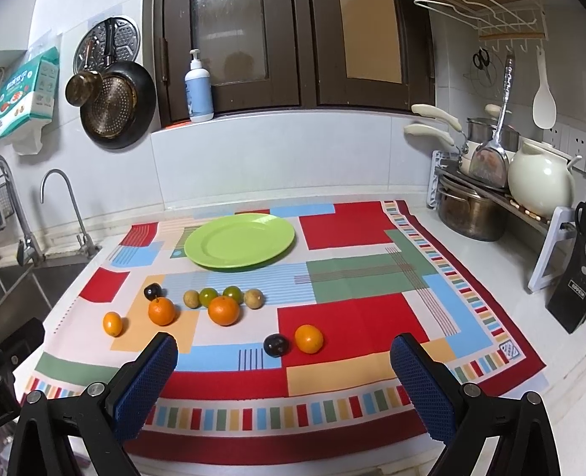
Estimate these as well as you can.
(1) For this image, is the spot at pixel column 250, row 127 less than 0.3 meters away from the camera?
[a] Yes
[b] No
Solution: [b]
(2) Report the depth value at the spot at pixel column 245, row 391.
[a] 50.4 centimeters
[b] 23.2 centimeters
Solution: [b]
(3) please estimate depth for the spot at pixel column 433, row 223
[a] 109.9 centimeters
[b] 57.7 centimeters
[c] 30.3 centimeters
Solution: [b]
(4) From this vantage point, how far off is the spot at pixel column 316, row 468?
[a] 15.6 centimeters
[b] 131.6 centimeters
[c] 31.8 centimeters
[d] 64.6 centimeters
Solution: [a]
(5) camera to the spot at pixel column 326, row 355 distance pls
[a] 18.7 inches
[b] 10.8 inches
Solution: [b]
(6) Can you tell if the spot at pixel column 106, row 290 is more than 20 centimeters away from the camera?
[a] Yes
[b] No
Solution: [a]
